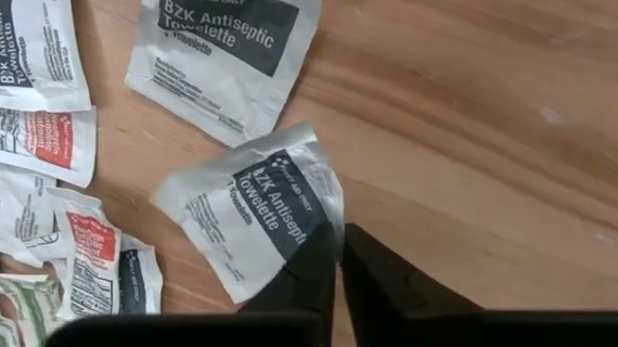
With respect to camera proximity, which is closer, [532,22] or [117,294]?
[532,22]

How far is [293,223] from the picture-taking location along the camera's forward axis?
10.7cm

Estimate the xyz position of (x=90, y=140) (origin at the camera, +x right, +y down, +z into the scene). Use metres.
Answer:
(-0.076, -0.011, 0.122)

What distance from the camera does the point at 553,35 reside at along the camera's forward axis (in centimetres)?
7.8

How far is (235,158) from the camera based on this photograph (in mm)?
108

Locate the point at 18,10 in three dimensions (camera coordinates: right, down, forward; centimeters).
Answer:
(-9.6, -5.4, 11.6)

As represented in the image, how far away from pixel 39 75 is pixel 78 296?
86mm

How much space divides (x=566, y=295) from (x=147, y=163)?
0.13m

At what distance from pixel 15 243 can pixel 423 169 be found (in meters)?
0.16

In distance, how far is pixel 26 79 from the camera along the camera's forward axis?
0.12m

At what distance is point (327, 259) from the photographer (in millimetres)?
80

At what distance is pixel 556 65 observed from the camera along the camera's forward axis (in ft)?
0.26

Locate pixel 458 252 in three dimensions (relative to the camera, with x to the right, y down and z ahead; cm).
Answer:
(4.1, 2.1, 9.6)

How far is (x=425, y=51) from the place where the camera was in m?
0.09

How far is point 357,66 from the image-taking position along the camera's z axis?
91 mm

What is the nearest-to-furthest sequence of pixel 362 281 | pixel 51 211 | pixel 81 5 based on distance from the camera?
1. pixel 362 281
2. pixel 81 5
3. pixel 51 211

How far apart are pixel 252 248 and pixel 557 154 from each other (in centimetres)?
8.8

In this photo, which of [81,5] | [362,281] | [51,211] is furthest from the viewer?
[51,211]

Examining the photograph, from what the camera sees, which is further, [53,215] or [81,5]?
[53,215]

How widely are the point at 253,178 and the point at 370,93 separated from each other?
4.2 cm

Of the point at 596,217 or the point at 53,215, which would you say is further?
the point at 53,215

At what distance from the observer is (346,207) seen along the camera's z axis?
10.2cm
